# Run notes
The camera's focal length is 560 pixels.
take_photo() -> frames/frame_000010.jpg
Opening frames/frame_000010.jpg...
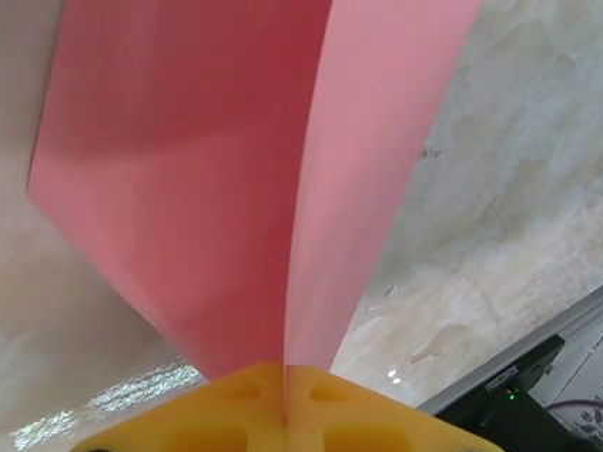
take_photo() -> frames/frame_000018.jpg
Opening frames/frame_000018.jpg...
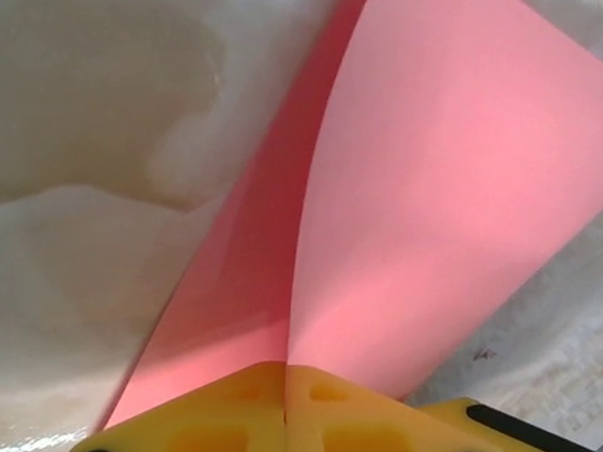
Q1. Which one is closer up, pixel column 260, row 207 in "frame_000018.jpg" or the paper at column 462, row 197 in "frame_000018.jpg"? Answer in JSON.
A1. {"estimate": "pixel column 260, row 207 in \"frame_000018.jpg\""}

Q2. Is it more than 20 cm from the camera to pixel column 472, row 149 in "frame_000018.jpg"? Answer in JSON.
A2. {"estimate": false}

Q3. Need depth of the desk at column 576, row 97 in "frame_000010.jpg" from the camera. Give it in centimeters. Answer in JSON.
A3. {"estimate_cm": 23.2}

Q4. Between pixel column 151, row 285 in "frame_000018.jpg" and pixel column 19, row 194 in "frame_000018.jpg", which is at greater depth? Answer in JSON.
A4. {"estimate": "pixel column 151, row 285 in \"frame_000018.jpg\""}

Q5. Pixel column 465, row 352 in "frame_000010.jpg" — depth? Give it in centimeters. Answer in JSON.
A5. {"estimate_cm": 36.5}

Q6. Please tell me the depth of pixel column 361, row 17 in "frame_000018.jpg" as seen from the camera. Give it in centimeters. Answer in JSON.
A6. {"estimate_cm": 6.9}

